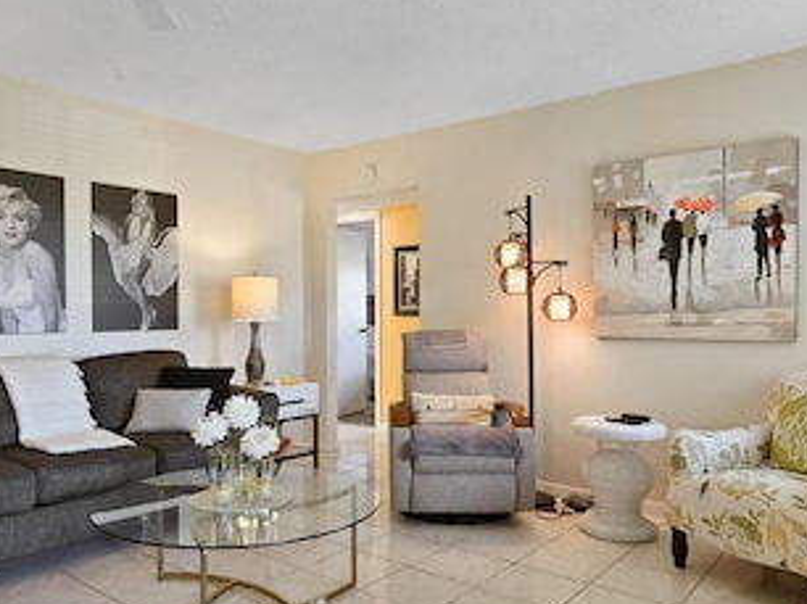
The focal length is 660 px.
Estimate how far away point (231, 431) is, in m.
2.51
